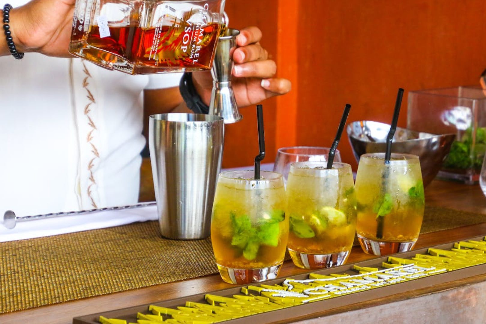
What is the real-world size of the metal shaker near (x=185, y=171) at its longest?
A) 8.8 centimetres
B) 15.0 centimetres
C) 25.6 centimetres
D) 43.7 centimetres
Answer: B
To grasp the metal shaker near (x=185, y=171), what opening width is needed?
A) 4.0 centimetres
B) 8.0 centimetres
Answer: B
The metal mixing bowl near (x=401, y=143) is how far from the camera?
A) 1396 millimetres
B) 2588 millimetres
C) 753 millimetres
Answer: A
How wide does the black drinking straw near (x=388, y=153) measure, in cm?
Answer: 0.5 centimetres.
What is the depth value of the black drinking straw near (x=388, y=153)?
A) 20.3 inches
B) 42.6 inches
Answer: B
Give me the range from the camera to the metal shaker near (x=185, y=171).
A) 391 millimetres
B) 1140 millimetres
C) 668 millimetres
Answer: B
